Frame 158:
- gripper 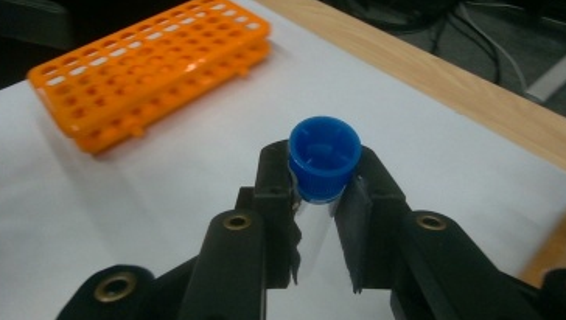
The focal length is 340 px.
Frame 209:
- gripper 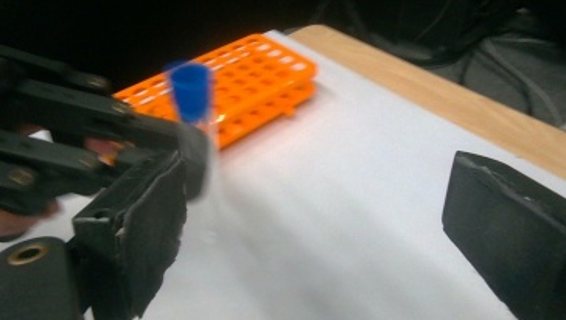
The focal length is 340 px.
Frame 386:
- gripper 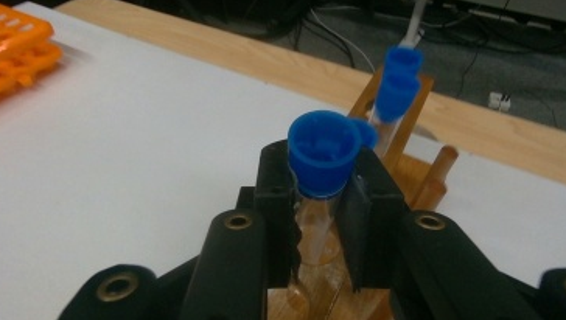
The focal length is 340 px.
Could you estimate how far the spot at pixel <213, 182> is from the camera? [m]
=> From the viewpoint of this photo, the spot at pixel <213, 182> is 0.262 m away.
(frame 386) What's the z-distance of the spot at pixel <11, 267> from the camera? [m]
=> From the lens, the spot at pixel <11, 267> is about 0.216 m away.
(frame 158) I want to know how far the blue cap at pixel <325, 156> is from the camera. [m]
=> The estimated depth of the blue cap at pixel <325, 156> from the camera is 0.080 m.
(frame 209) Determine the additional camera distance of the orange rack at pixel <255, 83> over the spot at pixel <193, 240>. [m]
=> The camera's distance to the orange rack at pixel <255, 83> is greater than its distance to the spot at pixel <193, 240> by 0.073 m.
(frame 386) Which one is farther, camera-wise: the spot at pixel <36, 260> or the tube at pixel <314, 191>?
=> For the spot at pixel <36, 260> versus the tube at pixel <314, 191>, the deeper object is the spot at pixel <36, 260>.
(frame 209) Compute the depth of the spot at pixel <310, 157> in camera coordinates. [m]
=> The camera is separated from the spot at pixel <310, 157> by 0.353 m.
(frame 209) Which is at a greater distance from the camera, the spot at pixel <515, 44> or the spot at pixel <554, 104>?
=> As for the spot at pixel <515, 44> and the spot at pixel <554, 104>, the farther away is the spot at pixel <515, 44>.
